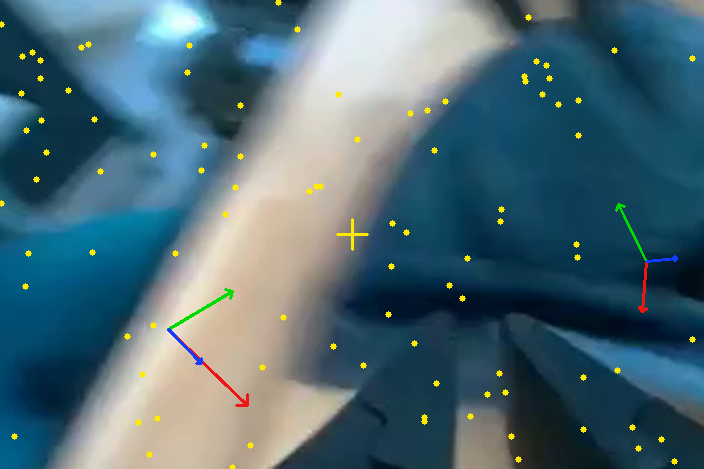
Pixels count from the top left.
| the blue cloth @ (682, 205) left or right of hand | right |
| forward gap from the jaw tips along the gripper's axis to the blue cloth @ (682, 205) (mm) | 83 |
